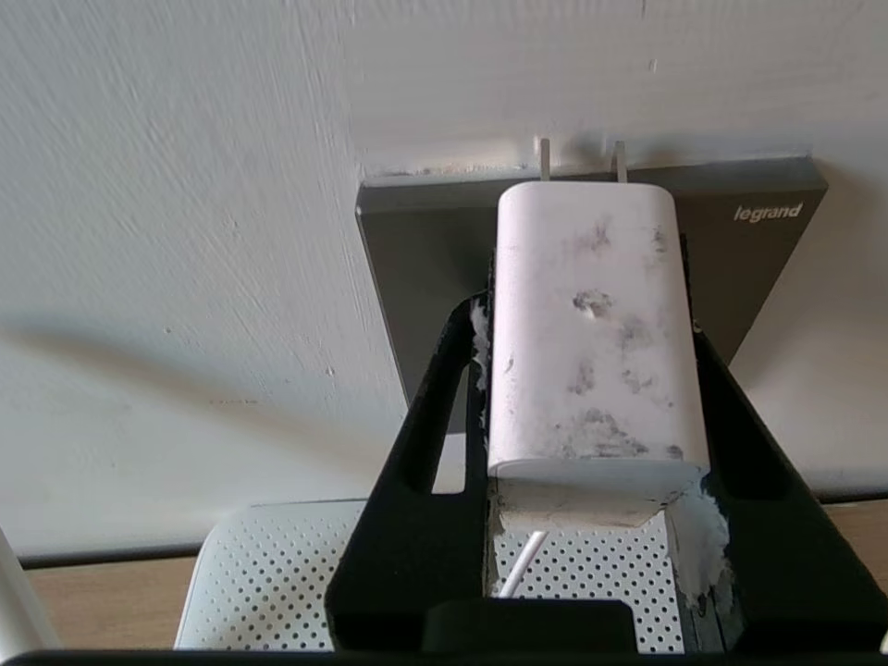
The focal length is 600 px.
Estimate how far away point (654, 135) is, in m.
0.11
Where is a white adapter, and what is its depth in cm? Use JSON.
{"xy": [597, 433], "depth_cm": 8.5}
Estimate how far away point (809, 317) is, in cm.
15.8
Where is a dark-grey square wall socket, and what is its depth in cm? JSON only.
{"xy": [745, 202], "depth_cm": 11.1}
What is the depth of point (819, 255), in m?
0.14
